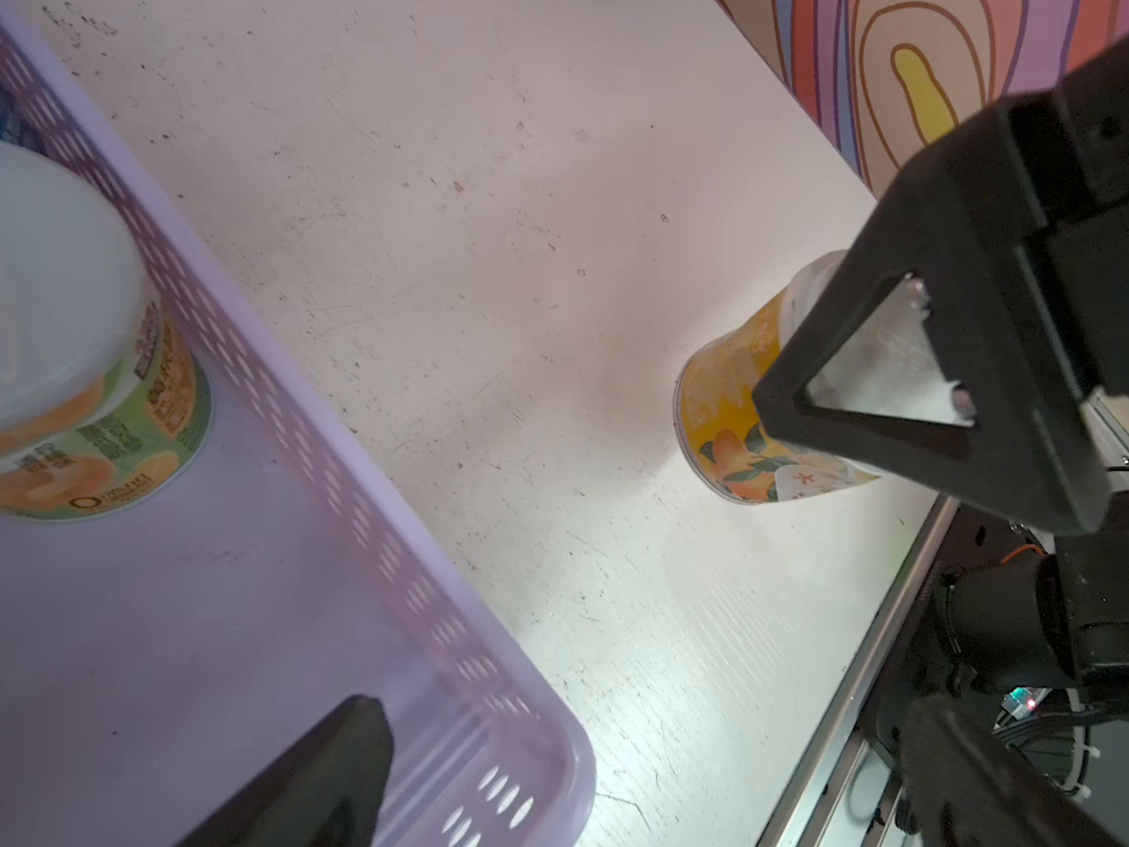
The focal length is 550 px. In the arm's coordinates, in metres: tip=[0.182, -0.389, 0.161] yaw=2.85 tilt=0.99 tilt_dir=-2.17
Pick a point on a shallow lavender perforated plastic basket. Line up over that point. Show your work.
Shallow lavender perforated plastic basket: at (96, 667)
Where the gripper would land: (542, 719)
Error right in the picture ≈ -0.125 m
Error up in the picture ≈ 0.014 m
Picture right, in the arm's axes = (cos(yaw), sin(yaw)) = (cos(2.85), sin(2.85)) = (-0.958, 0.287)
Picture up, in the arm's axes = (-sin(yaw), cos(yaw)) = (-0.287, -0.958)
Move = error right × picture right + error up × picture up = -0.125 × (-0.958, 0.287) + 0.014 × (-0.287, -0.958) = (0.116, -0.049) m
Goal = tip + move = (0.182, -0.389) + (0.116, -0.049) = (0.298, -0.438) m
Length of the move = √(0.116² + (-0.049)²) = 0.126 m
Lined up before moving (within 0.02 m)? 0.126 ≥ 0.02, so no
